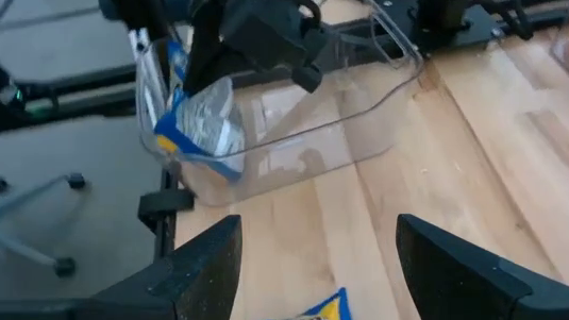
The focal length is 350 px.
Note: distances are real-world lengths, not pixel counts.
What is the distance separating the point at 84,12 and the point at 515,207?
9.453 feet

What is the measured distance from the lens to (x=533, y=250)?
0.969 ft

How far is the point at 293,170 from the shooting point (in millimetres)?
372

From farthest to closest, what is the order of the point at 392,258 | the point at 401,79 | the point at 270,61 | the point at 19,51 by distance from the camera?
the point at 19,51 → the point at 401,79 → the point at 392,258 → the point at 270,61

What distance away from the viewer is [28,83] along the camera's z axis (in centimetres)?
49.1

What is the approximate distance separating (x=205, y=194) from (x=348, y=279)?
163mm

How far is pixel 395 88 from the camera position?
15.30 inches

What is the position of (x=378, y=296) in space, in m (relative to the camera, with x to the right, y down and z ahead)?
(0.081, 0.117, 0.292)

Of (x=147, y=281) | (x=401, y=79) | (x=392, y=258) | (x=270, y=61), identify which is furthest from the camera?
(x=401, y=79)

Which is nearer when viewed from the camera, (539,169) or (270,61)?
(270,61)

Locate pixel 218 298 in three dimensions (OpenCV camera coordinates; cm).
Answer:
(-1.5, 3.2, 8.0)

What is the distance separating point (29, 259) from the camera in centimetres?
129.3

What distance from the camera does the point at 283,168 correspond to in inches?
14.57

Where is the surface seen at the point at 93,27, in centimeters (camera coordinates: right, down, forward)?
(-126.7, -88.0, 231.1)

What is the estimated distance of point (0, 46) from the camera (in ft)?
7.640

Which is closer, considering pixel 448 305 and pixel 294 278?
pixel 448 305

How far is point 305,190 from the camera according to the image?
36.5 cm

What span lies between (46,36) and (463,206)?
2.789 meters

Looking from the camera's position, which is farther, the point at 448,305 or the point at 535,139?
the point at 535,139

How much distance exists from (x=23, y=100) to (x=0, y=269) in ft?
3.883

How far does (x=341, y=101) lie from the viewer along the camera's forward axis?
43.1cm

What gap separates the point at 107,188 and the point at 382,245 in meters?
1.396

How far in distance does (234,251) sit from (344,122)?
30.8 cm
